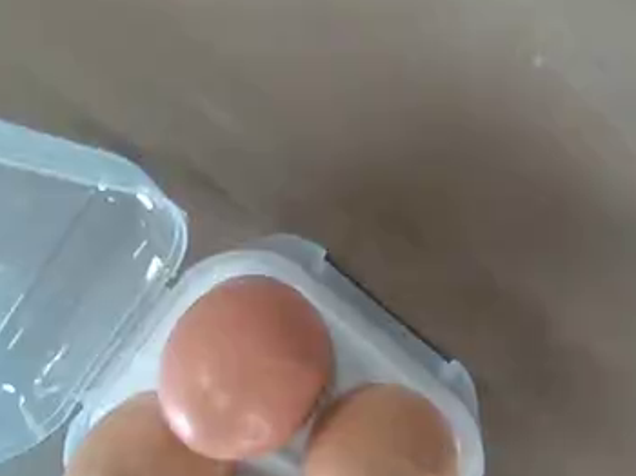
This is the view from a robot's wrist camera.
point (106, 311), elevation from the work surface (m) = 0.031
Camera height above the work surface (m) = 0.210
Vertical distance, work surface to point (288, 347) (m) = 0.044
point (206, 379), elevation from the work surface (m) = 0.057
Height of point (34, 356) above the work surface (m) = 0.034
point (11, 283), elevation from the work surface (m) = 0.039
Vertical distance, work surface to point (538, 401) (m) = 0.000
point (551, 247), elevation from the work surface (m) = 0.000
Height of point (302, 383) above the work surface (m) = 0.046
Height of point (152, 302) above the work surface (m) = 0.030
